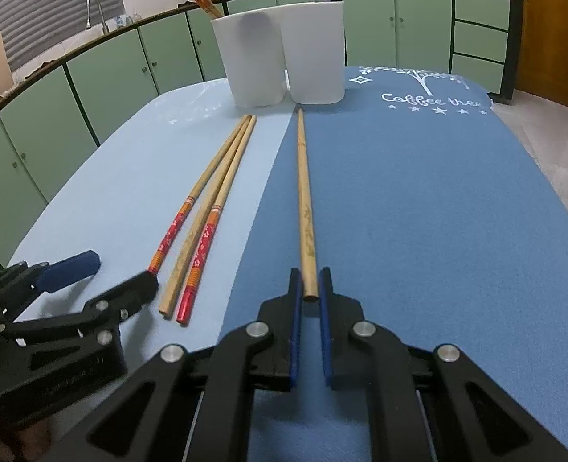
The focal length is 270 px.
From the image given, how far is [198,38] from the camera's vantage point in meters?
1.531

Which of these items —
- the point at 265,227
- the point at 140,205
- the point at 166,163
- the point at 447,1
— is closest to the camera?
the point at 265,227

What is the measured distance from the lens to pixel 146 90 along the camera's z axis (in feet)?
4.368

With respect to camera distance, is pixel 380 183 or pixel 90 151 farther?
pixel 90 151

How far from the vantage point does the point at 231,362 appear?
68 mm

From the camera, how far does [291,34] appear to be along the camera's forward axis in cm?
23.7

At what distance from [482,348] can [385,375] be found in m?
0.082

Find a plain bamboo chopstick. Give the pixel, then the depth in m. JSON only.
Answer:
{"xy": [304, 195], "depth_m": 0.175}

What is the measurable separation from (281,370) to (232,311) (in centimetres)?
7.6

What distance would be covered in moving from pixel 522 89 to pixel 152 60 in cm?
282.7

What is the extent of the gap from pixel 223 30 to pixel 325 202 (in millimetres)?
233

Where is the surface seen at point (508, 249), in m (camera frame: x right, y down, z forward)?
(0.138, 0.014, 0.127)

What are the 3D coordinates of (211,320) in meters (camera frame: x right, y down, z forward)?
(-0.039, 0.048, 0.138)

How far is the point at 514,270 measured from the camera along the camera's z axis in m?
0.117

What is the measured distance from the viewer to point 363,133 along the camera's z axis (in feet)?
0.768

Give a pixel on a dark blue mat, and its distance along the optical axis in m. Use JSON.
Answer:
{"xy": [442, 208], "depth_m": 0.159}

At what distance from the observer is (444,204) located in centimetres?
16.1

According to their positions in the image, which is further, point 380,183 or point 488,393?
point 380,183

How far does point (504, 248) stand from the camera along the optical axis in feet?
0.420
